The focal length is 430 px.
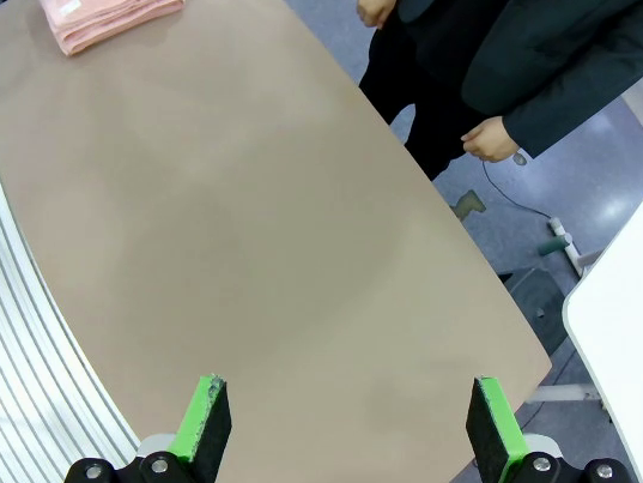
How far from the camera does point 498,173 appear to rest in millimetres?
1920

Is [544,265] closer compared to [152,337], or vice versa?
[152,337]

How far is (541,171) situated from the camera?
6.585 feet

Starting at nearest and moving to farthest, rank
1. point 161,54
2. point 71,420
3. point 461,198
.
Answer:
point 71,420
point 161,54
point 461,198

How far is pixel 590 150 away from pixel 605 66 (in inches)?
82.29

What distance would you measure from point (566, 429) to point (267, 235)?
5.793 feet

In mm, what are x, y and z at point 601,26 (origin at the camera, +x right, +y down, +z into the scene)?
(423, -337, 507)

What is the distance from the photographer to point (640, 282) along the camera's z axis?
829 mm

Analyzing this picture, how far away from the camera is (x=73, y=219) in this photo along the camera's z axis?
1.810 ft

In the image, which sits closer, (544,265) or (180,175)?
(180,175)

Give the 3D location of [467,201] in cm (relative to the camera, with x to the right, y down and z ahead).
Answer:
(59.8, -16.7, 170.8)

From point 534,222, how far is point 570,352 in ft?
2.086

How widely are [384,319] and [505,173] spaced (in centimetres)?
159.2

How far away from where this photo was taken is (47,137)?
57.5 cm

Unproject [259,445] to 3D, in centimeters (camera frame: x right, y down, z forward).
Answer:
(-8.4, 26.8, 52.6)

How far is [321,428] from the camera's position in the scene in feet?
1.814

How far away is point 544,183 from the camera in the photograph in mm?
1989

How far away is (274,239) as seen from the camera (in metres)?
0.619

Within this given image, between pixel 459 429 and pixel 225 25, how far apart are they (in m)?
0.795

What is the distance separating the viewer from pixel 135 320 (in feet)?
1.758

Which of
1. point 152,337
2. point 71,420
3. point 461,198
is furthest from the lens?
point 461,198

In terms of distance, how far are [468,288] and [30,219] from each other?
0.688m
